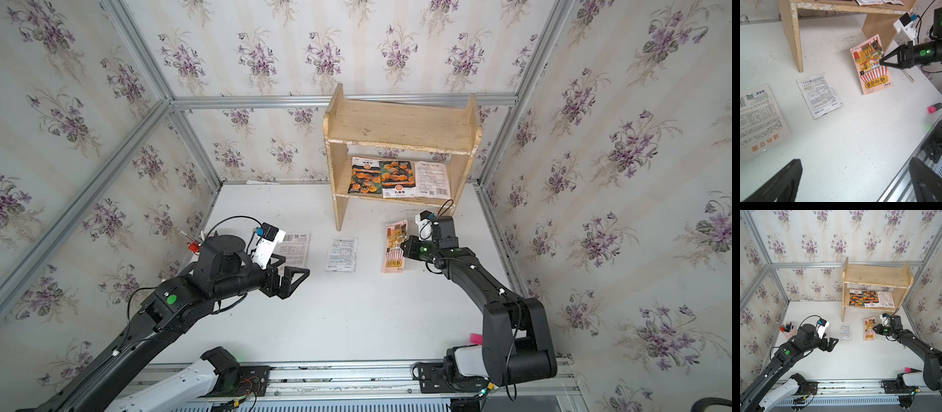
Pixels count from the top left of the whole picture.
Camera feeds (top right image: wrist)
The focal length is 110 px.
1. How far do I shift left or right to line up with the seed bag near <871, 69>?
For the seed bag near <871, 69>: 5.3 cm to the right.
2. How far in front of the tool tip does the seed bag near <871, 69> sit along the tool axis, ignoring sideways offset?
33.7 cm forward.
